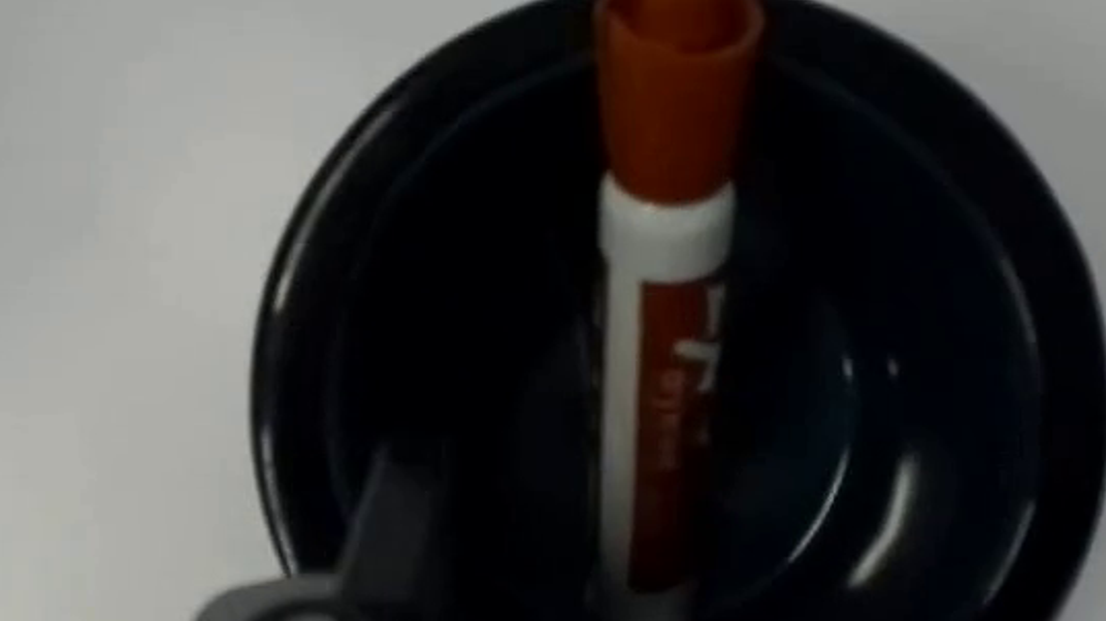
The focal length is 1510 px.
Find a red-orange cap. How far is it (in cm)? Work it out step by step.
Location: (681, 23)
Opposite edges: (597, 78), (747, 78)
Apparent size = 747 - 597 = 150 px
True size ≈ 1.7 cm
Distance from the camera = focal length * true size / apparent size = 1510 * 1.7 / 150 = 17.1 cm
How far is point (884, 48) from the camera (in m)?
0.19
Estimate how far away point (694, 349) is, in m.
0.20
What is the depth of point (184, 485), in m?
0.27
